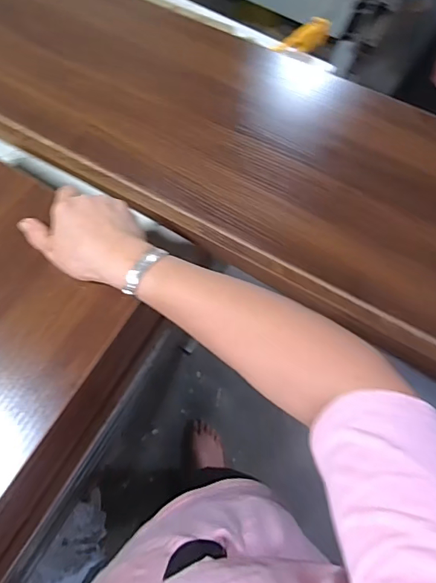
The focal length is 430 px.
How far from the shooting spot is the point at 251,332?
35.9cm

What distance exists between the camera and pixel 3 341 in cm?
40.0

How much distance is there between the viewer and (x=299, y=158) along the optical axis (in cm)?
58.1

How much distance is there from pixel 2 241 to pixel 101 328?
0.14 metres

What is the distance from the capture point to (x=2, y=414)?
38.2 centimetres

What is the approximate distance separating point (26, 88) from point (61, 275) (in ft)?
1.07

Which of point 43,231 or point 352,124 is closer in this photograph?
point 43,231

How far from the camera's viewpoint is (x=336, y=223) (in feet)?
1.83

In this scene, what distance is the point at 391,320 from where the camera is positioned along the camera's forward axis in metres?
0.51

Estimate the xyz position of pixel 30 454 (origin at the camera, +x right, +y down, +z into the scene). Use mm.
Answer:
(-156, 125, 381)

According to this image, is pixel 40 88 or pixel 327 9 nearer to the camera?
pixel 40 88

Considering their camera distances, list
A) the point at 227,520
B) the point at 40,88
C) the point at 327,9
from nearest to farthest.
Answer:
the point at 227,520
the point at 40,88
the point at 327,9

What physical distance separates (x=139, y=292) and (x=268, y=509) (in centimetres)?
28.9

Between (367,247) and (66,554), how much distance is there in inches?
33.92

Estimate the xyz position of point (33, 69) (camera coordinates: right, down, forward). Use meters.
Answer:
(-0.276, -0.332, 0.569)

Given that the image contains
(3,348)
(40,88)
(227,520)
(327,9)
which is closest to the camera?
(3,348)

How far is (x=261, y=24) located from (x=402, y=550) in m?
2.02

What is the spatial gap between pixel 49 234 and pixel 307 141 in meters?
0.37

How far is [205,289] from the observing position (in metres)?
0.37

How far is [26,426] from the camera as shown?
1.255 feet

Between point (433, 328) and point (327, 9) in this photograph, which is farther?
point (327, 9)

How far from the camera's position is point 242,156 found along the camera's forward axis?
1.868 feet

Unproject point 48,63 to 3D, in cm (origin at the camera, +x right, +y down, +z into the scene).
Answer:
(-25.7, -34.4, 57.5)
